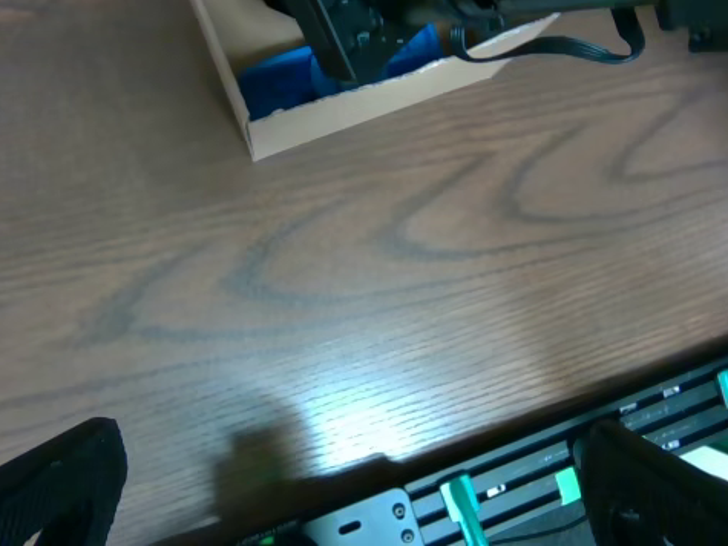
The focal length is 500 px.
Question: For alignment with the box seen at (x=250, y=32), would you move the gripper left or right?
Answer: left

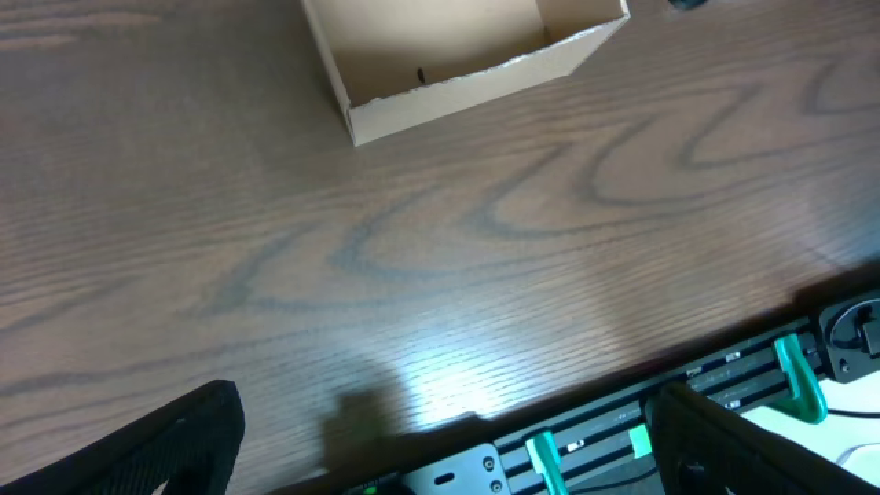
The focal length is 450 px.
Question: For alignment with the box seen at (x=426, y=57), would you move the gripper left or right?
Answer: left

